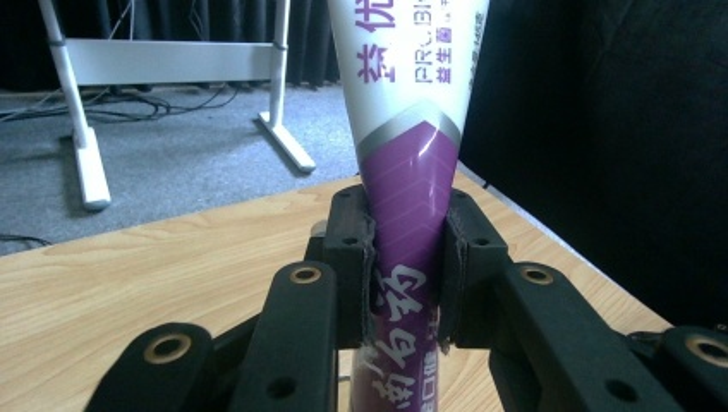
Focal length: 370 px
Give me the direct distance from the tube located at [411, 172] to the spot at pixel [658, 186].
120.9 cm
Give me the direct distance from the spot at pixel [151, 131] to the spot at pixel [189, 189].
44.6 cm
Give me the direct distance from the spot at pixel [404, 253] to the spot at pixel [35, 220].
139.4 cm
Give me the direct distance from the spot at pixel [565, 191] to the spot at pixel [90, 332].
129.0 cm
